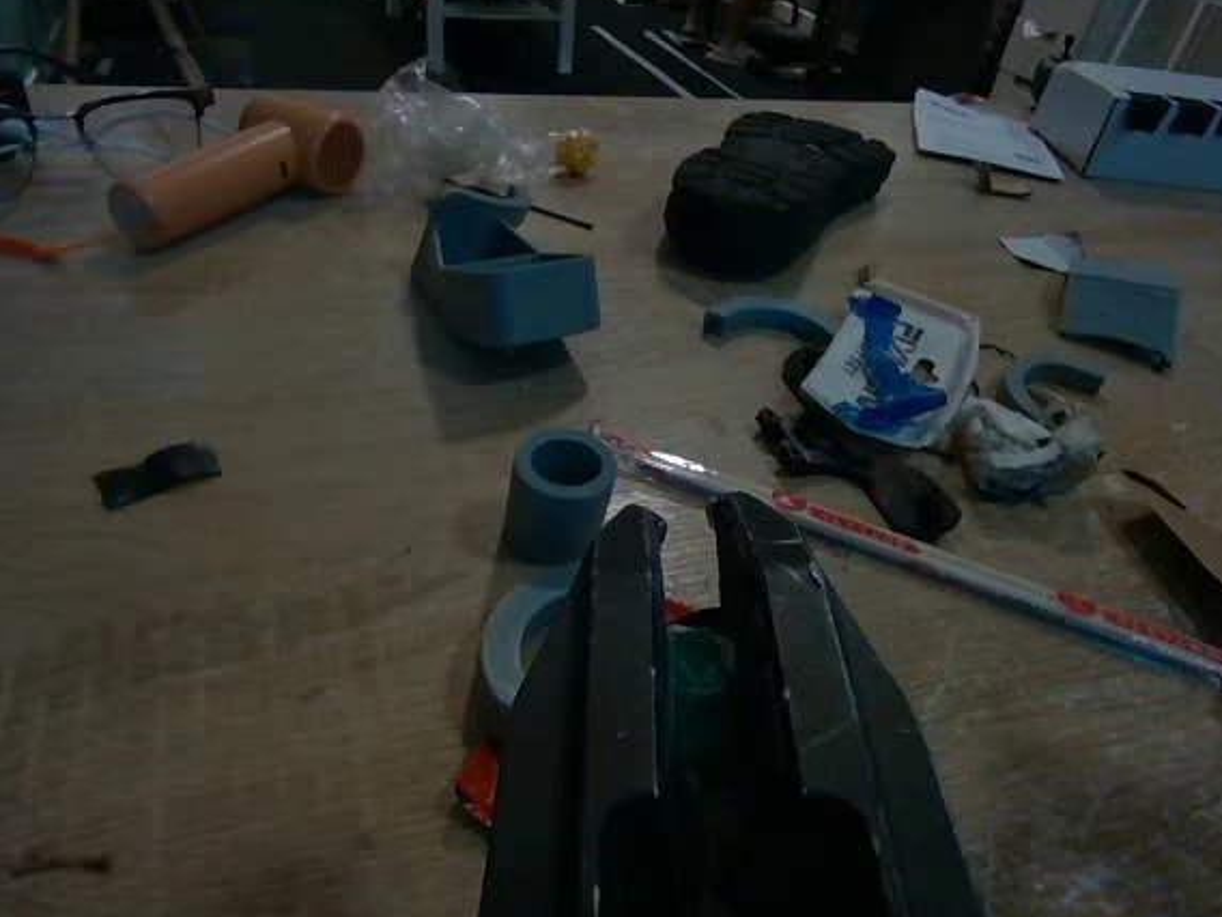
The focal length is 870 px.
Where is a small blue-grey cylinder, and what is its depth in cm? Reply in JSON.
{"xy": [562, 468], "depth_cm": 24.4}
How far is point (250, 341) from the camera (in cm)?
31.0
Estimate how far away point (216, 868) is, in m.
0.167
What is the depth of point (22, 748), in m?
0.180
